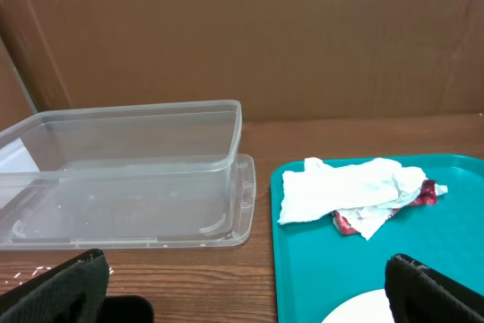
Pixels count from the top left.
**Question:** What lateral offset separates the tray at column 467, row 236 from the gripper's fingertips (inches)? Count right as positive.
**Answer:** 9.1

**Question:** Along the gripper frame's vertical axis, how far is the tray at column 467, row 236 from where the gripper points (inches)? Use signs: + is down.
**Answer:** 5.2

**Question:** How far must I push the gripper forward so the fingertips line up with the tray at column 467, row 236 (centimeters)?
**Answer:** 16.8

